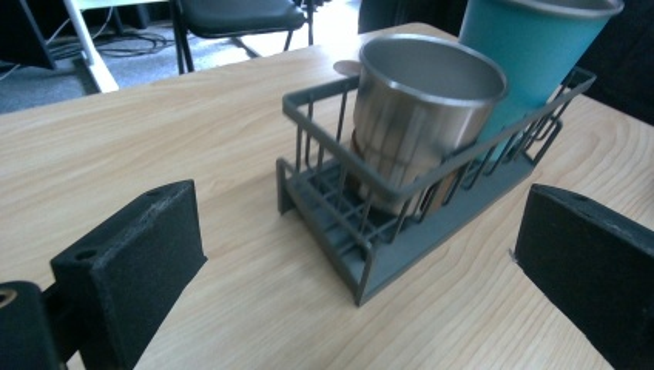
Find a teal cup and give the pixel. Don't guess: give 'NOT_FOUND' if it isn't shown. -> (532, 53)
